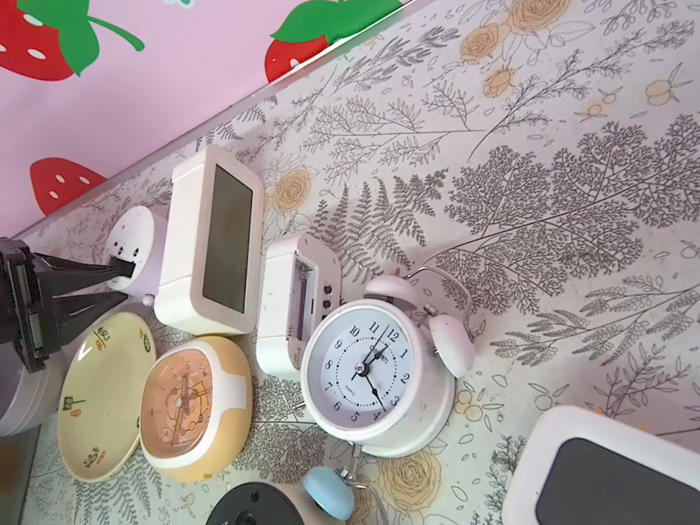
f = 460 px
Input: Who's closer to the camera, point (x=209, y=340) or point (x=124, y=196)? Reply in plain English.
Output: Point (x=209, y=340) is closer.
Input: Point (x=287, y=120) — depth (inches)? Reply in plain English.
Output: Its depth is about 17.3 in.
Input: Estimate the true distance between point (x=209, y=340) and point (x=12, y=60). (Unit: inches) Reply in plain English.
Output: Estimated: 14.5 in.
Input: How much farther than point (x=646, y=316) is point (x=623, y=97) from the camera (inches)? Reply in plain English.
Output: The gap is 1.9 in.
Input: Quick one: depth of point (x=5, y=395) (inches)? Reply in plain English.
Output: Its depth is about 18.1 in.
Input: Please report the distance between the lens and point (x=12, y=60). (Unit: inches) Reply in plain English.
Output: Approximately 18.3 in.
